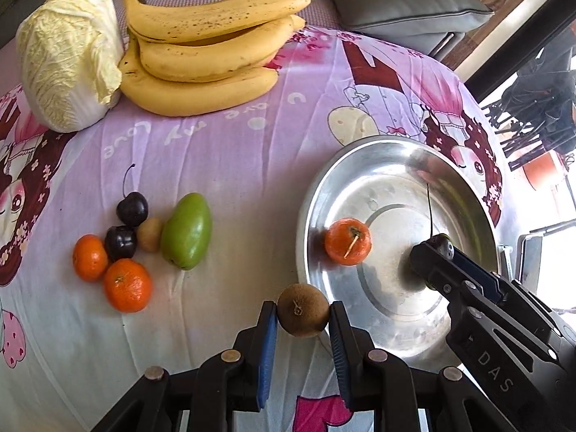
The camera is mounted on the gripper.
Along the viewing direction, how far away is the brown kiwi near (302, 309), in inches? Roughly 4.4 inches from the viewpoint.
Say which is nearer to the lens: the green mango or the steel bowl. Should be the green mango.
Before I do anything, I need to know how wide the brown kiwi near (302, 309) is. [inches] Around 0.9 inches, I'd say.
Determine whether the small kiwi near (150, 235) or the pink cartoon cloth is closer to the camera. The nearer one is the small kiwi.
